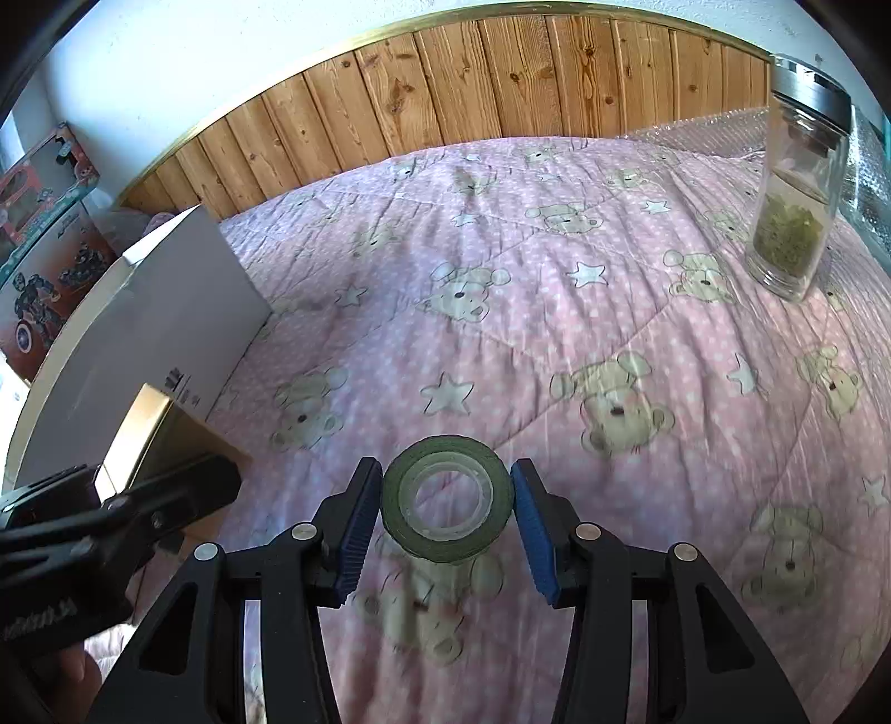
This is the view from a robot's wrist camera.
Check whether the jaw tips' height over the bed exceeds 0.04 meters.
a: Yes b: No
b
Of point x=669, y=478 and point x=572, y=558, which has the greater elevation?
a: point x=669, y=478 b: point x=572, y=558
b
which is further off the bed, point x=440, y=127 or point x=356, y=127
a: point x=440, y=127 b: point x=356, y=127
b
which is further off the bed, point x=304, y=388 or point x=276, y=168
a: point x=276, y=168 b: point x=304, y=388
a
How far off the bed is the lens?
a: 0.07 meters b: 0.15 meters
b
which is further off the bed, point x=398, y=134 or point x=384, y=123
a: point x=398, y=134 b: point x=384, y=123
b
